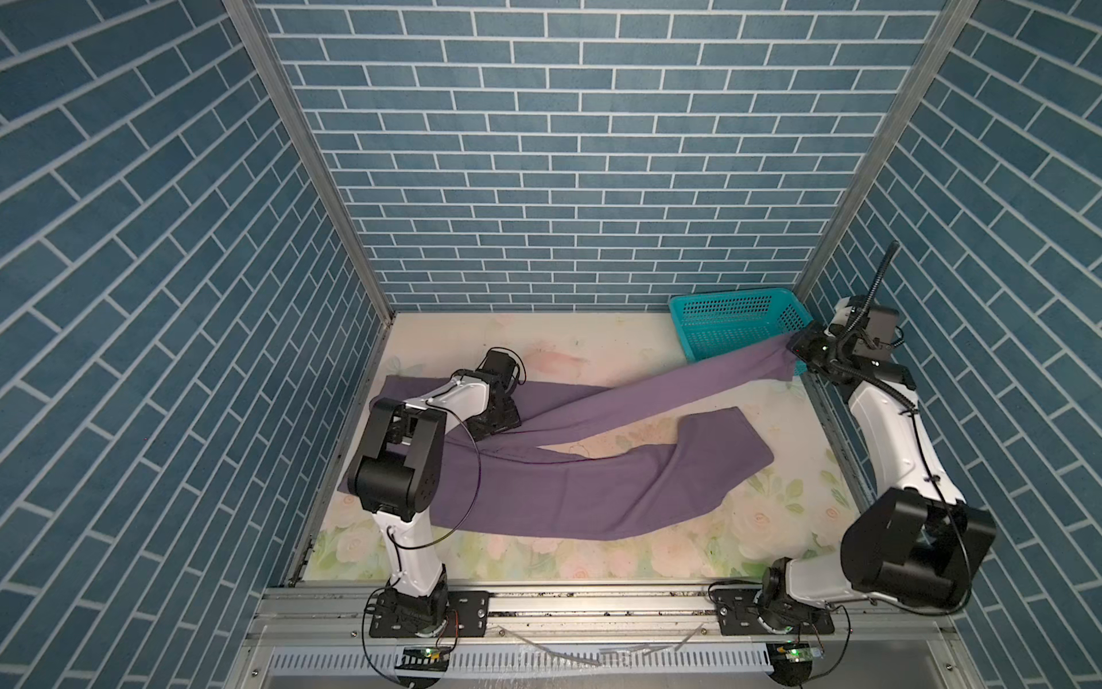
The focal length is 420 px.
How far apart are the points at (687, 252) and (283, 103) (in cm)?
93.5
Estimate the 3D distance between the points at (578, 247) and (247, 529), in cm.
89.5
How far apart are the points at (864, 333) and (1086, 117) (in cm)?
37.0
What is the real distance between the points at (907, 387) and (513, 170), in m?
0.824
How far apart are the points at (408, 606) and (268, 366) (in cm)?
49.8
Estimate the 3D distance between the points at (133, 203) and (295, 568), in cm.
69.3
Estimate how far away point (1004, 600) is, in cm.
65.4
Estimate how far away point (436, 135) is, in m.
0.880
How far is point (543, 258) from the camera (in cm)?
112.3
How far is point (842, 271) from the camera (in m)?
1.044
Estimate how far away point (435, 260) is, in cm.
112.0
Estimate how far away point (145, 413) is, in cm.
55.2
